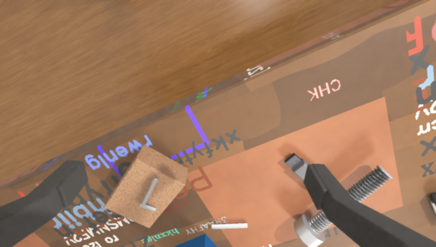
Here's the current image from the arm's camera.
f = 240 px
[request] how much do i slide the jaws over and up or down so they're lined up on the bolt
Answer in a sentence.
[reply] Aiming the tool tip at the bolt without moving forward requires 111 mm to the right and 125 mm down.
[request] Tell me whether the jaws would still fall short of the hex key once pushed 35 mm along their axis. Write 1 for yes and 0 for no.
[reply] 1
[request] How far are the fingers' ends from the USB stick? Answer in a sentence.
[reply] The Euclidean distance from the gripper fingertips to the USB stick is 142 mm.
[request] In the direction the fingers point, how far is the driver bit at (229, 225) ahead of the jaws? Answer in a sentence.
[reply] The forward offset of the driver bit at (229, 225) from the gripper's fingertips along the gripper's pointing direction is 98 mm.
